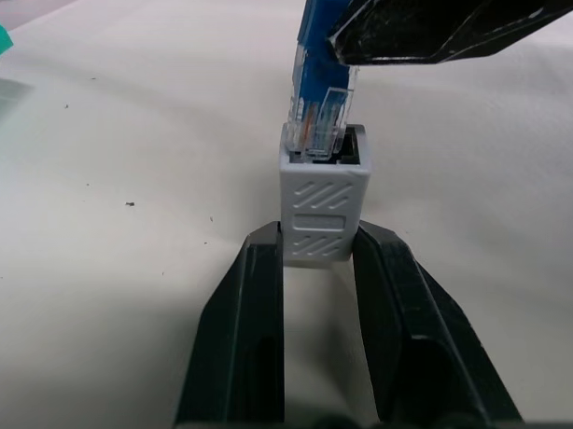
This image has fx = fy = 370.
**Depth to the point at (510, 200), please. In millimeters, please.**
Roughly 134 mm from the viewpoint.

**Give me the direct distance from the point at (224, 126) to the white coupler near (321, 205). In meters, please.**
That's roughly 0.090 m.

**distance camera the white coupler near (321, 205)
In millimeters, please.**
Depth: 89 mm.

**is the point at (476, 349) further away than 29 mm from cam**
Yep

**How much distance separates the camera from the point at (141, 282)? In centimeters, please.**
About 10.3 cm from the camera.

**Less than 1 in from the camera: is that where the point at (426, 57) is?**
Nope

